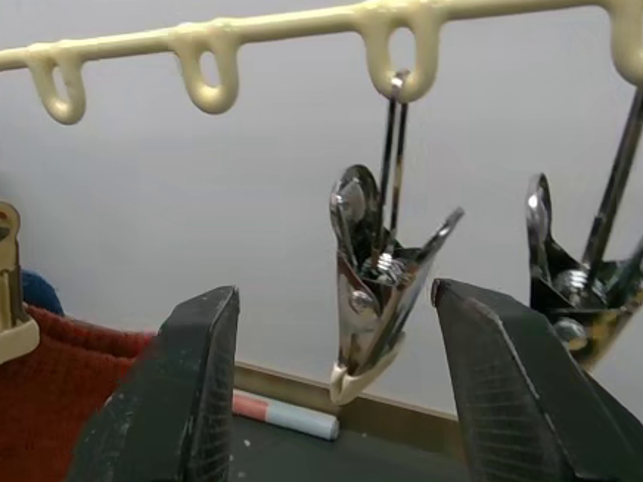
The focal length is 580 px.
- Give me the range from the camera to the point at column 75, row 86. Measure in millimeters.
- Approximately 132 millimeters.
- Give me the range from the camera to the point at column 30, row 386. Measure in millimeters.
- Approximately 160 millimeters.
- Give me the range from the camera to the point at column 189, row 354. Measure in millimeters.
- Approximately 76 millimeters.
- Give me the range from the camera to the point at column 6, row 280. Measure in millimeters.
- Approximately 144 millimeters.
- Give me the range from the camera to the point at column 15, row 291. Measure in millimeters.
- Approximately 148 millimeters.
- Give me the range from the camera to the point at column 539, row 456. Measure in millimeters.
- Approximately 68 millimeters.
